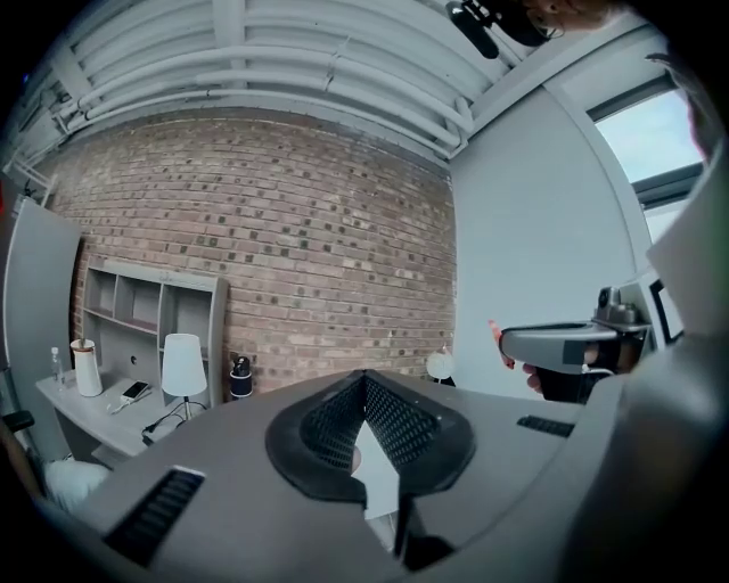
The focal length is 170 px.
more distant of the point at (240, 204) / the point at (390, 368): the point at (390, 368)
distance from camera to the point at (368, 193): 951 millimetres
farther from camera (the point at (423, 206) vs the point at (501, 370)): the point at (423, 206)
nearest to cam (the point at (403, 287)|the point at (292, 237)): the point at (292, 237)
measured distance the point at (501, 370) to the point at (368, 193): 1295 millimetres
